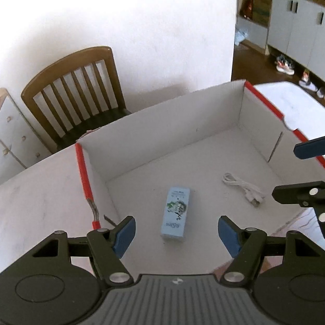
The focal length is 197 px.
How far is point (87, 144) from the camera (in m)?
0.251
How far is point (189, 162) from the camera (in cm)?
34.4
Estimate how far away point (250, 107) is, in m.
0.300
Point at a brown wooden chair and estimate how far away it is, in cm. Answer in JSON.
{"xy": [80, 87], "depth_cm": 79.5}
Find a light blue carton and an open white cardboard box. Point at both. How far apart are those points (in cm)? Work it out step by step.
Light blue carton: at (176, 211), depth ≈ 26.2 cm
Open white cardboard box: at (168, 138), depth ≈ 32.0 cm
Gap across the image ≈ 11.1 cm
Depth gap = 32.0 - 26.2 = 5.8 cm
Straight-line distance = √(gap across the image² + depth gap²) = √(11.1² + 5.8²) = 12.5 cm
